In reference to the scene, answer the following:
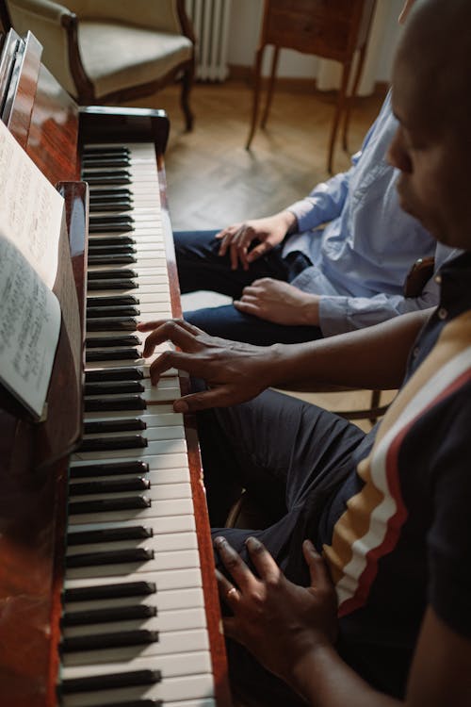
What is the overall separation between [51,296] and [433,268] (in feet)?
2.87

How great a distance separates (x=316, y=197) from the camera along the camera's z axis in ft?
6.89

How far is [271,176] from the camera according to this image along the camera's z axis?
12.0 feet

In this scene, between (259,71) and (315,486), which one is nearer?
(315,486)

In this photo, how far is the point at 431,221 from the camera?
0.87m

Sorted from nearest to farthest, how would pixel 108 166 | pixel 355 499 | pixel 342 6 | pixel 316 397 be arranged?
pixel 355 499 < pixel 108 166 < pixel 316 397 < pixel 342 6

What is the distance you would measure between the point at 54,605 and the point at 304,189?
294cm

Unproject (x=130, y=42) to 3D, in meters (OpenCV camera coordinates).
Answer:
(-0.51, -1.51, 3.36)

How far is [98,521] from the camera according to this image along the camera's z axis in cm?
108

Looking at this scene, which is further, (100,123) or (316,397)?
(316,397)

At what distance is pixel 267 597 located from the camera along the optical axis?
1122 millimetres

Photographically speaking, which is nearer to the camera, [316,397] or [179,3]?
[316,397]

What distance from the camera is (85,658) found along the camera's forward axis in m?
0.94

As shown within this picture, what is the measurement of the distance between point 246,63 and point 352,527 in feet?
12.9

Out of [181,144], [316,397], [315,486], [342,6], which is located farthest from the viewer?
[181,144]

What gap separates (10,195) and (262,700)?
963 mm

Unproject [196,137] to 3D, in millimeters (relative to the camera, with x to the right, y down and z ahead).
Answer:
(-222, -1228, 3934)

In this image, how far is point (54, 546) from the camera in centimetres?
102

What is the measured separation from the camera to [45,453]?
977mm

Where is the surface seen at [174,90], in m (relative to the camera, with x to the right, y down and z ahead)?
(-0.38, -1.64, 4.31)

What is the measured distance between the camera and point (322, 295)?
1.87 meters

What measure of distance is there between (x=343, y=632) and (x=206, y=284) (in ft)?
4.04

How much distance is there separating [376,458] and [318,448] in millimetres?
431
